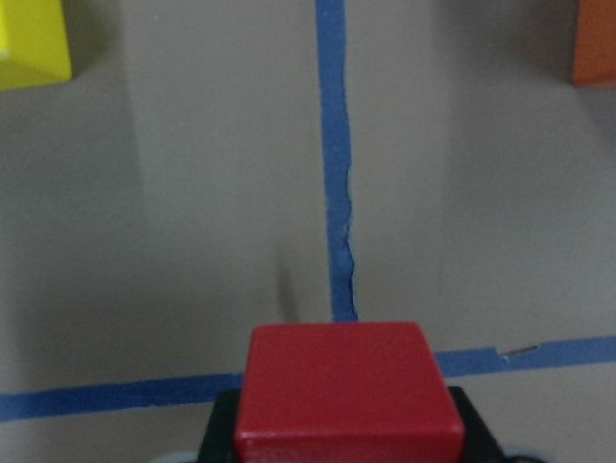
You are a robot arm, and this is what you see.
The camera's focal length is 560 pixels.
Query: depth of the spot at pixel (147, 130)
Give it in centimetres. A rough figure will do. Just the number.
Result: 18
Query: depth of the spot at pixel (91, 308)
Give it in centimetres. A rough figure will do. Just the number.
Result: 19
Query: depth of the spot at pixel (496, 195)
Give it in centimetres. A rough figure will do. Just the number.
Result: 20
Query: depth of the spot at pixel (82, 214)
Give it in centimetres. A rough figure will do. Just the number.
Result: 18
